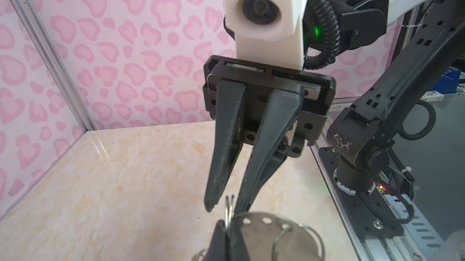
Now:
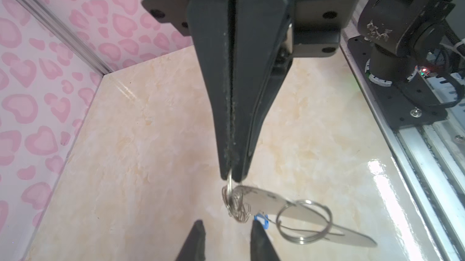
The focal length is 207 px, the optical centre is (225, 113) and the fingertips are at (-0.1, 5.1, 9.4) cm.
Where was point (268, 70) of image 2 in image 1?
[272, 151]
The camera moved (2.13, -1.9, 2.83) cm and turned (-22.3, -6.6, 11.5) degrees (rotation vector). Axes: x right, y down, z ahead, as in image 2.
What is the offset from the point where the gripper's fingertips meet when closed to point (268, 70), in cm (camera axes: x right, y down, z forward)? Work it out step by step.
In image 1: (272, 151)
Lens distortion: small
Without the rotation = (272, 151) rotated by (22.3, 6.6, -11.5) degrees = (298, 56)
Disparity in x = 298 - 268 = 30 px
Pixels from centre = 298 - 225 = 73 px
Depth = (focal length * move right - pixels from centre * move ahead) / disparity = (207 * 2.13 - 73 * 2.83) / 30 = (440.91 - 206.59) / 30 = 234.32 / 30 = 7.8 cm
Right of the camera = (x - centre x) * depth / focal length = (268 - 225) * 7.8 / 207 = 1.6 cm
Down from the camera = (y - centre y) * depth / focal length = (70 - 113) * 7.8 / 207 = -1.6 cm
From the fingertips = (right, down, depth) - fingertips = (1.6, -1.6, 7.8) - (-0.1, 5.1, 9.4) = (1.7, -6.7, -1.6) cm
Between the fingers? no
